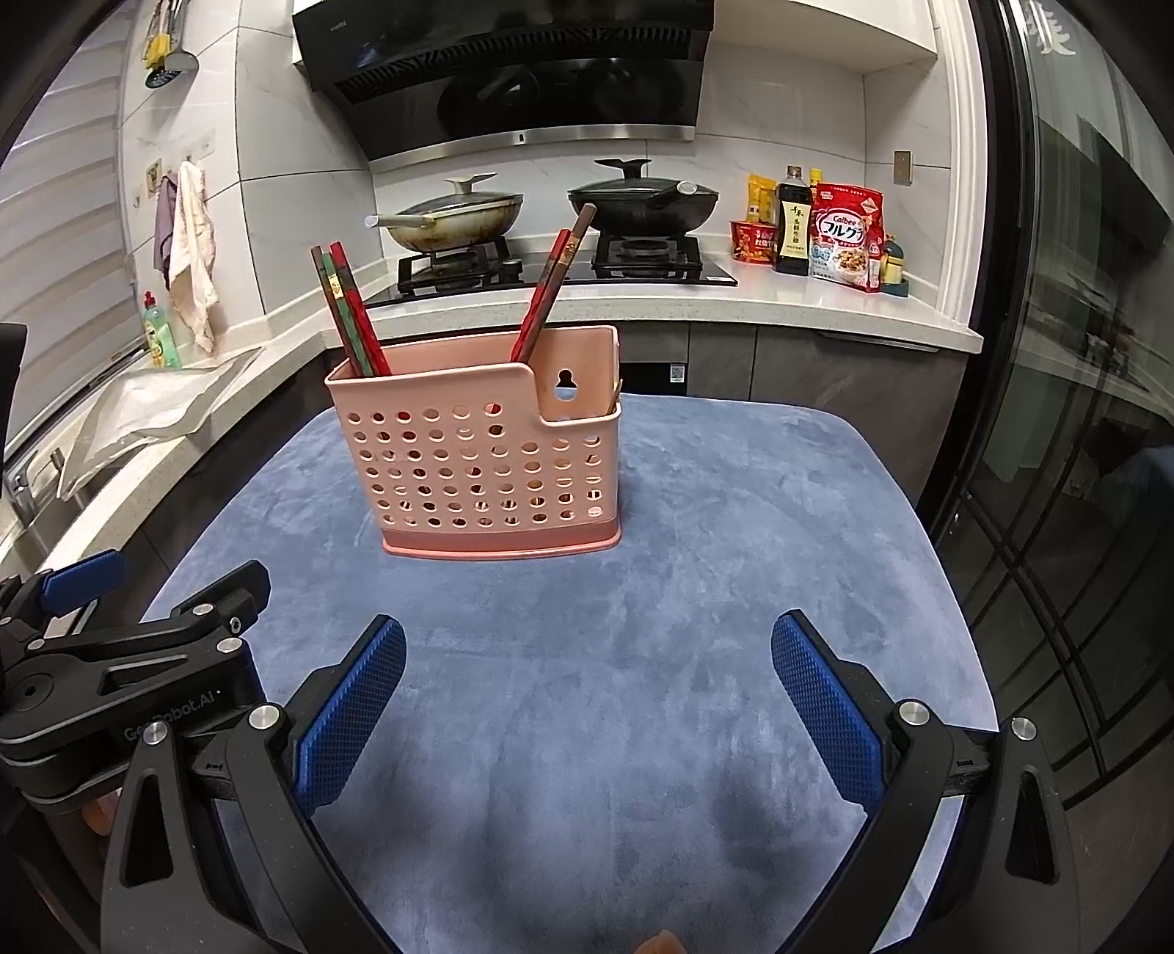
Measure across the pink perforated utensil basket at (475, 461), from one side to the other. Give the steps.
Physical size: about 16.1 cm
Edge pixels: (470, 335), (487, 559)
Size in pixels = sqrt((487 - 470)^2 + (559 - 335)^2) = 225 px
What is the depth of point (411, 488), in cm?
29.4
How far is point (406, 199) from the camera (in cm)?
104.9
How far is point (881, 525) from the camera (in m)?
0.331
